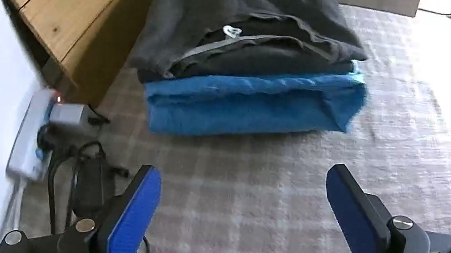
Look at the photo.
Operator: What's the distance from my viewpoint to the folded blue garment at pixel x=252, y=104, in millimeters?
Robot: Maybe 292 millimeters.
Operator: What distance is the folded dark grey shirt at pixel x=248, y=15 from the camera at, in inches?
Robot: Its depth is about 12.2 inches.
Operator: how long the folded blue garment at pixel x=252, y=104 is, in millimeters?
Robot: 241 millimeters.
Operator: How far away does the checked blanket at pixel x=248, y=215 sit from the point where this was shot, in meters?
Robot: The checked blanket at pixel x=248, y=215 sits about 0.262 meters away.
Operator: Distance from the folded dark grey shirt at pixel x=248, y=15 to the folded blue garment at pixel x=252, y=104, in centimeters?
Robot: Around 10.4 centimeters, point to point.
